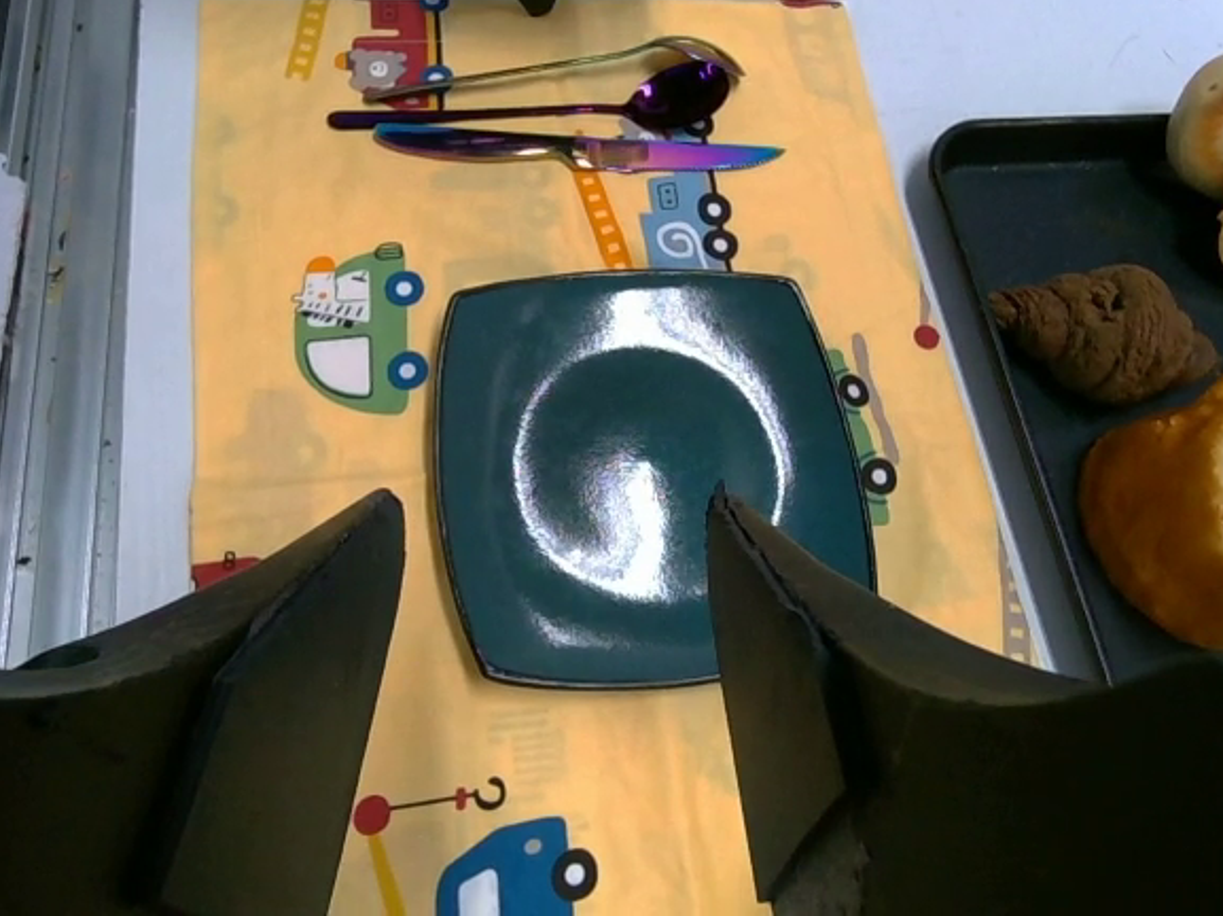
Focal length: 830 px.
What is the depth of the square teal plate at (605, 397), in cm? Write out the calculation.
Actual size ≈ 18.3 cm
Edge pixels: (436, 498), (852, 457)
Size in pixels = √((852 − 436)² + (498 − 457)²) = 418 px
Distance = focal length × actual size ÷ size in pixels = 830 × 18.3 ÷ 418 = 36.3 cm
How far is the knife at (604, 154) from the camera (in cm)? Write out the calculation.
Actual size ≈ 20.2 cm
Edge pixels: (377, 140), (760, 164)
Size in pixels = √((760 − 377)² + (164 − 140)²) = 384 px
Distance = focal length × actual size ÷ size in pixels = 830 × 20.2 ÷ 384 = 43.7 cm
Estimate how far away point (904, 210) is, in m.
0.453
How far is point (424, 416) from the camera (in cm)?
37.4
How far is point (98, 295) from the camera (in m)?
0.381
